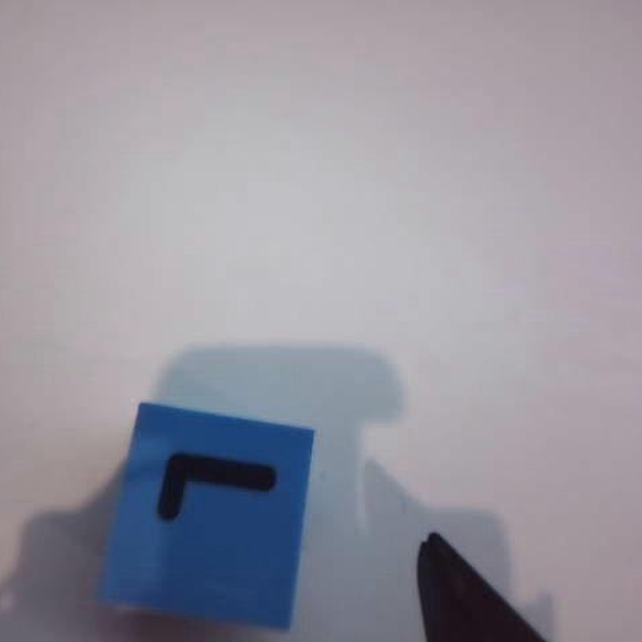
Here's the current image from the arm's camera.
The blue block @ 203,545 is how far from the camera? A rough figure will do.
16 centimeters
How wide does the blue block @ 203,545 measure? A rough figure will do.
5 centimeters
